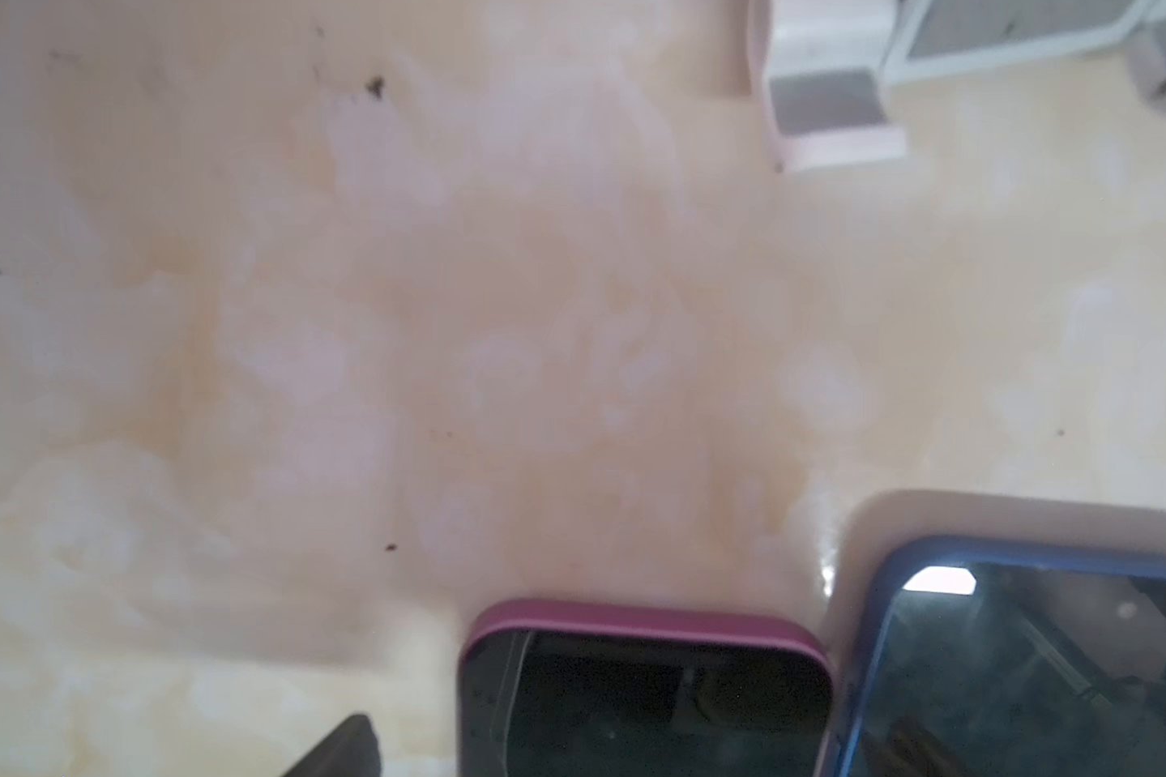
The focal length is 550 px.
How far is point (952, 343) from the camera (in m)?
0.094
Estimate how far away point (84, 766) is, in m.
0.119
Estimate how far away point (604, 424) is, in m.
0.098
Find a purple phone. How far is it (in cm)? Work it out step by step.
Pixel: (642, 723)
Opposite edges: (459, 762), (817, 762)
Span in the image = 817 − 459 = 358 px
Real span ≈ 7.5 cm
Depth = focal length × real span ÷ span in the image = 550 × 7.5 ÷ 358 = 11.5 cm
